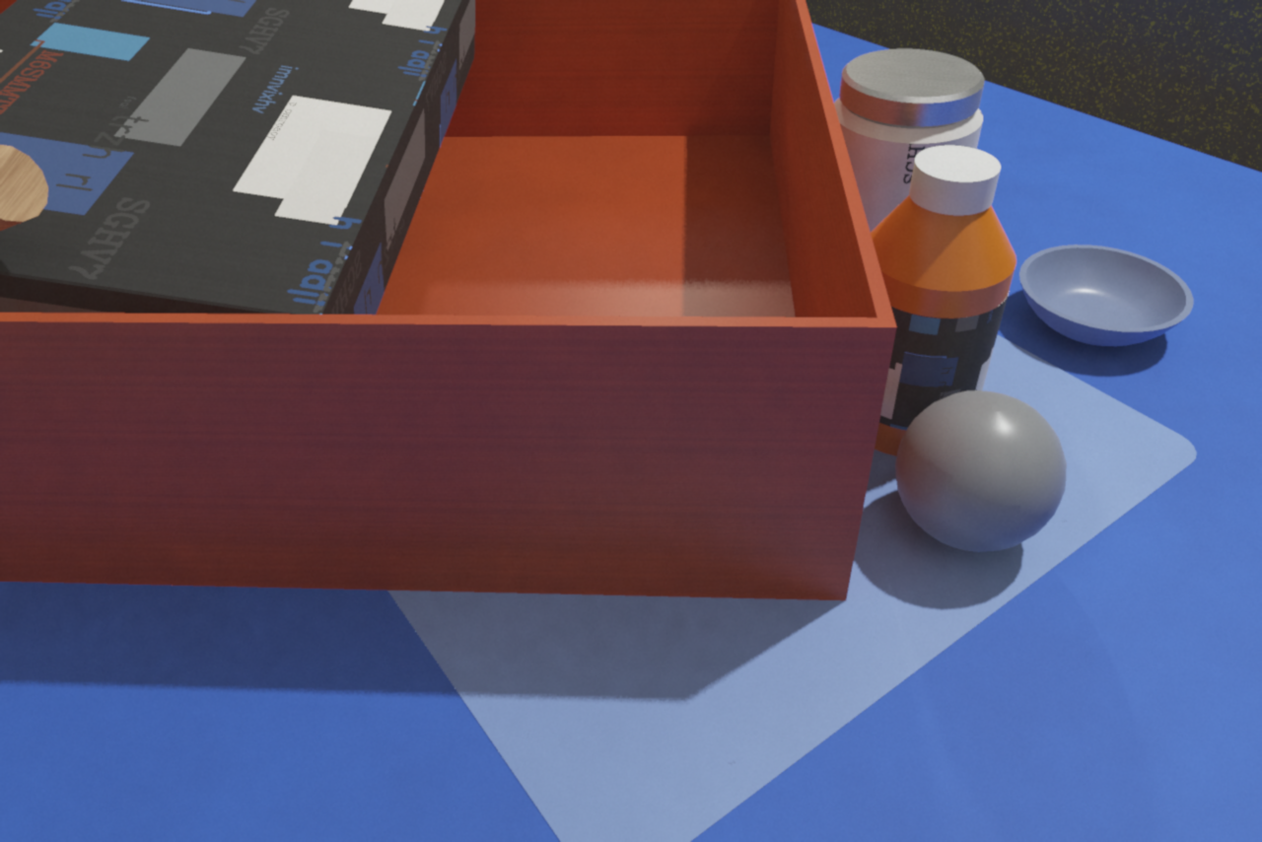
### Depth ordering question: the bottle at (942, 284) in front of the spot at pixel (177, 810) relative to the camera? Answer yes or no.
No

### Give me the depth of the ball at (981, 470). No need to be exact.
32 cm or so.

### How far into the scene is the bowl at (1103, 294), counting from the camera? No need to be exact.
48 cm, roughly.

